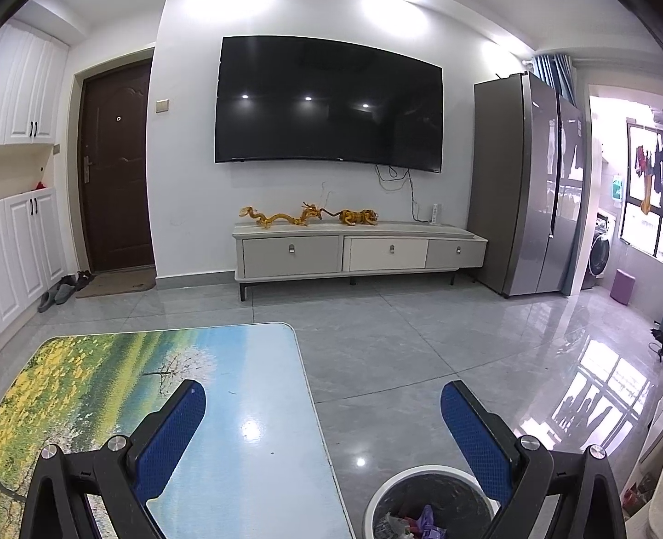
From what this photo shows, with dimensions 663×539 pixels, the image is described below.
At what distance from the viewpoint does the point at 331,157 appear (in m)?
1.734

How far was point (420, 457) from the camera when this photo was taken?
2.276 ft

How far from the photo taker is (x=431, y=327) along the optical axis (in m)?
1.455

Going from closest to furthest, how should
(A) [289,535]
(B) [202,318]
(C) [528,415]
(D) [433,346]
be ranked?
(A) [289,535]
(C) [528,415]
(D) [433,346]
(B) [202,318]

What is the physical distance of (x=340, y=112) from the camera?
1641 mm

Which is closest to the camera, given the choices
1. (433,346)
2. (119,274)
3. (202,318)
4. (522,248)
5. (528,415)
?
(528,415)

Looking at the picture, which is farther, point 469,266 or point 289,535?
point 469,266

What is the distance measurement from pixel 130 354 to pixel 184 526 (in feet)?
1.085

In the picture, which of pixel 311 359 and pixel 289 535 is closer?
pixel 289 535

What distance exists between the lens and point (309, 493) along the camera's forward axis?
0.210 m

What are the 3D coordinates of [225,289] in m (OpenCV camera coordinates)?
(-0.699, 0.120, 1.791)

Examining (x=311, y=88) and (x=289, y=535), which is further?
(x=311, y=88)

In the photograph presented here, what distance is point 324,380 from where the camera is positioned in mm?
1039

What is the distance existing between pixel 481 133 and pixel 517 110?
44.7 cm

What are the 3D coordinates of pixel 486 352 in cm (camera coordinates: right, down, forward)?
(78.8, 39.8, 123.1)

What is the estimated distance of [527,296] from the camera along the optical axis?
1945mm

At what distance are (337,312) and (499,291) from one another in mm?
1323

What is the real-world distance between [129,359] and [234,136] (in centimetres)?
151.5

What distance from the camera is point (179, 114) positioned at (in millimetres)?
1427

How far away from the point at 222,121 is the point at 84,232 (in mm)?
1771

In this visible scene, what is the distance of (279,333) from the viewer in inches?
18.89

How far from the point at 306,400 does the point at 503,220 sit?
6.831 feet

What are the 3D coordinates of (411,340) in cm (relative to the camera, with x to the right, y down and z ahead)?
(39.8, 34.3, 132.8)
